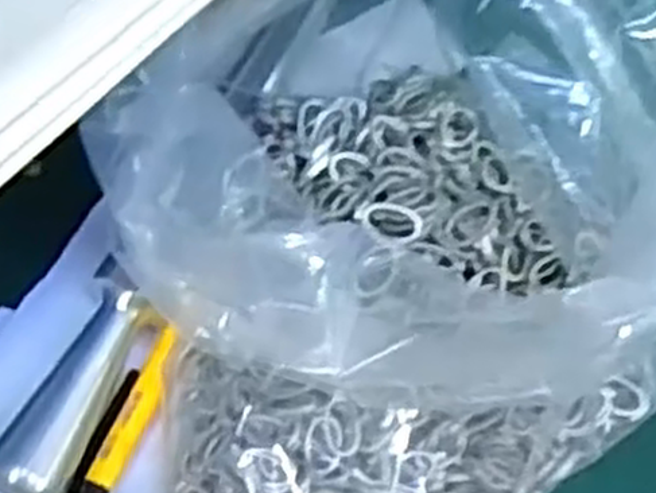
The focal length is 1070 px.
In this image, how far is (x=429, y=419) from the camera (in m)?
0.283

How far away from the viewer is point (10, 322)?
309 millimetres

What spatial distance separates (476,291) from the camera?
0.928ft

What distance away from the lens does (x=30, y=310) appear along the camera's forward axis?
310mm

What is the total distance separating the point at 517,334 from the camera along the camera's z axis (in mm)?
286

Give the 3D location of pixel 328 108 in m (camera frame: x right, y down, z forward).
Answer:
(0.000, -0.038, 0.304)

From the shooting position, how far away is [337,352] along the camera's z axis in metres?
0.274

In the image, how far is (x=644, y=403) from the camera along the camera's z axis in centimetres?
29.7

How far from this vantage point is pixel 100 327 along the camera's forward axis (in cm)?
29.2

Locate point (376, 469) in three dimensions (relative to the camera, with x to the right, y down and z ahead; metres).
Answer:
(0.013, 0.059, 0.279)

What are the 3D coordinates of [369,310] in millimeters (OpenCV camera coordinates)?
(11, 17, 275)

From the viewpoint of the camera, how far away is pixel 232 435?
282mm
